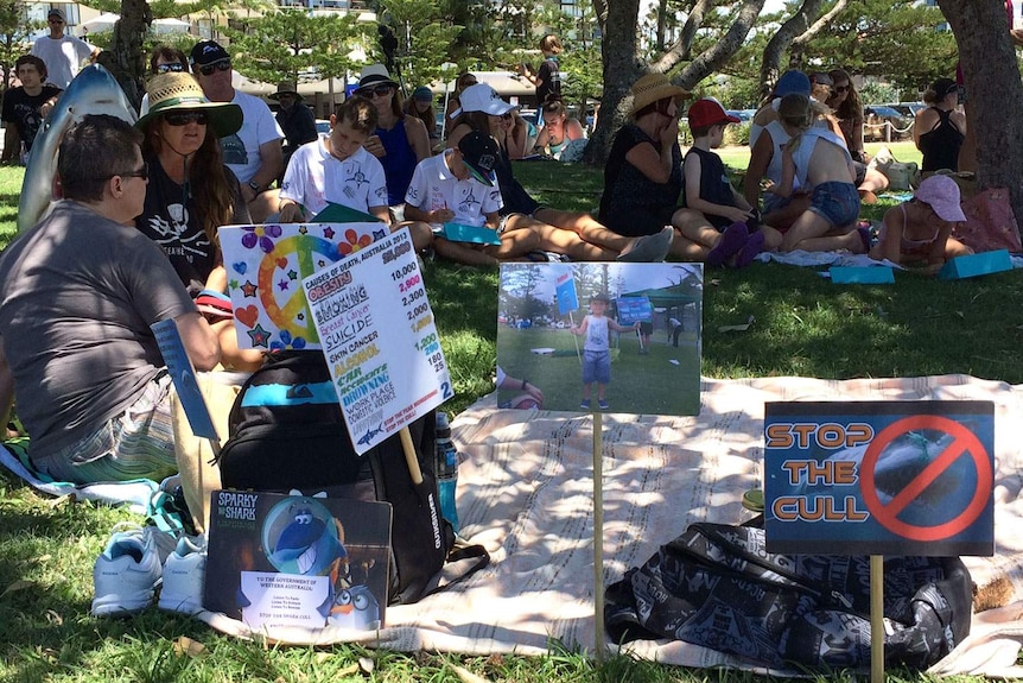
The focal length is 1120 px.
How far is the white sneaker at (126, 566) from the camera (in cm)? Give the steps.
Edge pixels: (126, 530), (126, 614)
Actual size across the line of sight ≈ 22.9 cm
Apparent size = 614 − 530 = 84 px
Distance = focal length × actual size / apparent size = 1120 × 22.9 / 84 = 305.3 cm
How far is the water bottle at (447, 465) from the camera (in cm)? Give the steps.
Edge pixels: (446, 414), (447, 524)
Actual size across the line of sight ≈ 34.0 cm
Apparent size = √((447 − 446)² + (524 − 414)²) = 110 px
Distance = focal length × actual size / apparent size = 1120 × 34.0 / 110 = 346.2 cm
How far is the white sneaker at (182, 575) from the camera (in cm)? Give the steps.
Edge pixels: (185, 536), (179, 613)
Actual size across the line of sight ≈ 20.7 cm
Apparent size = √((185 − 179)² + (613 − 536)²) = 77 px
Distance = focal length × actual size / apparent size = 1120 × 20.7 / 77 = 301.1 cm
